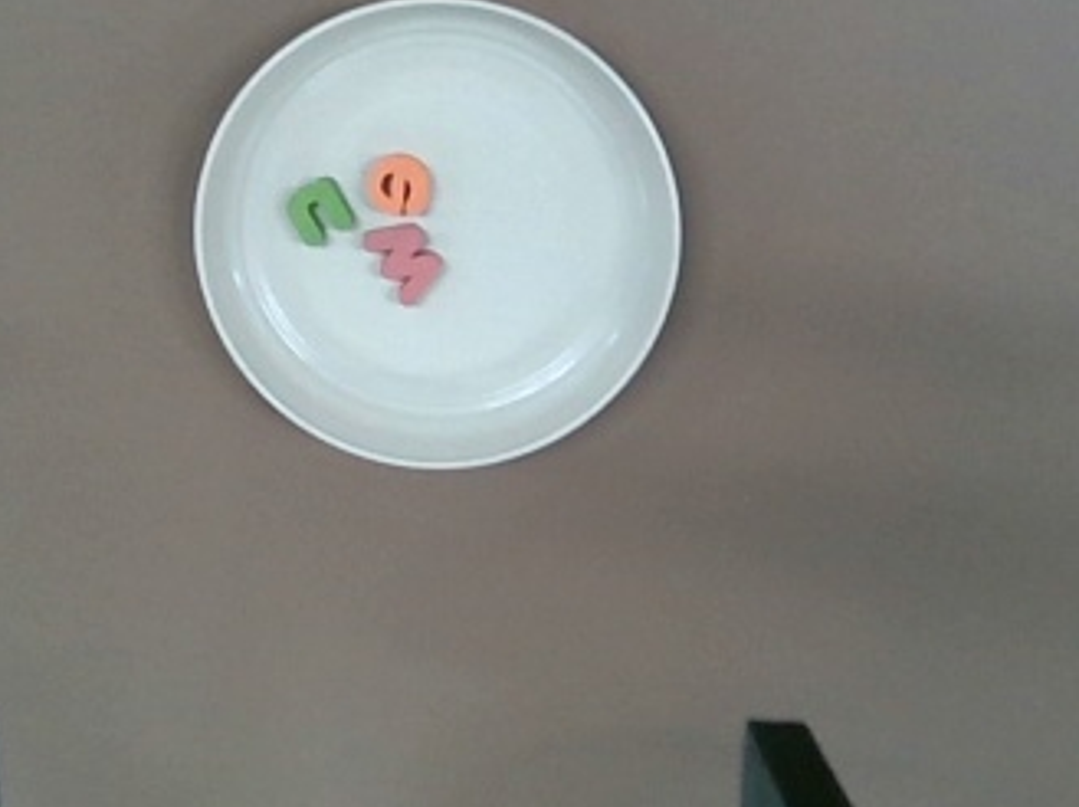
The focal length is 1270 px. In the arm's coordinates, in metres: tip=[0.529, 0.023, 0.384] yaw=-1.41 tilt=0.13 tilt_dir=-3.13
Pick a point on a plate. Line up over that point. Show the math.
Plate: pixel (546, 214)
Spot straight below the gripper: (446, 204)
Offset right in the image ~ 0.042 m
Offset up in the image ~ -0.005 m
Image right, in the arm's axes = (cos(yaw), sin(yaw)) = (cos(-1.41), sin(-1.41)) = (0.160, -0.987)
Image up, in the arm's axes = (-sin(yaw), cos(yaw)) = (0.987, 0.160)
Move = offset right * image right + offset up * image up = 0.042 * (0.160, -0.987) + (-0.005) * (0.987, 0.160) = (0.002, -0.042) m
New position = tip + move = (0.529, 0.023) + (0.002, -0.042) = (0.531, -0.019) m
Distance to move = sqrt(0.002**2 + (-0.042)**2) = 0.042 m
Lined up before moving (within 0.02 m)? 0.042 >= 0.02, so no
